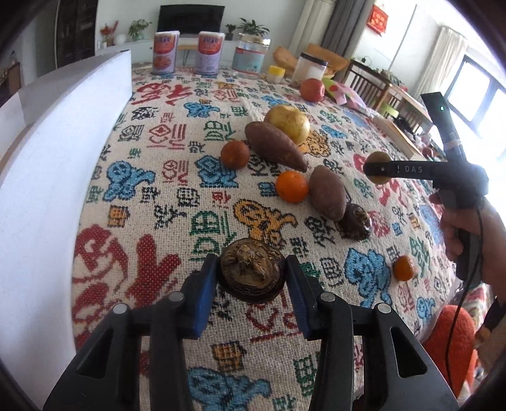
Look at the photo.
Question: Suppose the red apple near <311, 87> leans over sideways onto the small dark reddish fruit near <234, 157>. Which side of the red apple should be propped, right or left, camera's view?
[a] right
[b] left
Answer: b

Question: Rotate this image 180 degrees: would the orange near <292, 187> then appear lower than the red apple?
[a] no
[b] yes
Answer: a

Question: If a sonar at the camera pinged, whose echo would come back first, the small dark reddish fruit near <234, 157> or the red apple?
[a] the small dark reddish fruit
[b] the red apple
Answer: a

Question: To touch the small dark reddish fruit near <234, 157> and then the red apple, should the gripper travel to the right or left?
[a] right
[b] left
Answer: a

